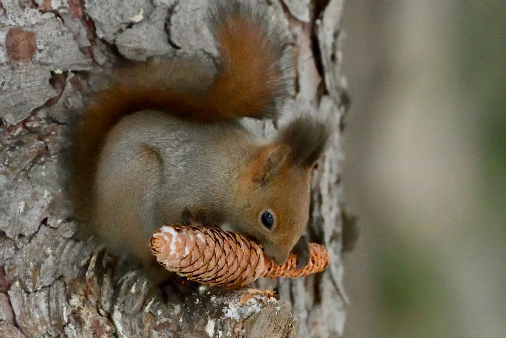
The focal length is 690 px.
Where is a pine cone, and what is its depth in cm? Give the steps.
Position in the image: (223, 256)
Endpoints: (151, 247), (324, 268)
Apparent size = √((324 - 151)² + (268 - 247)²) = 174 px
Physical size ≈ 9.2 cm
Depth = focal length · physical size / apparent size = 690 · 9.2 / 174 = 36.5 cm
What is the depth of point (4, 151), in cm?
39.7
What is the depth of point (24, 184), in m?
0.398
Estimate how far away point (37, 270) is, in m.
0.394
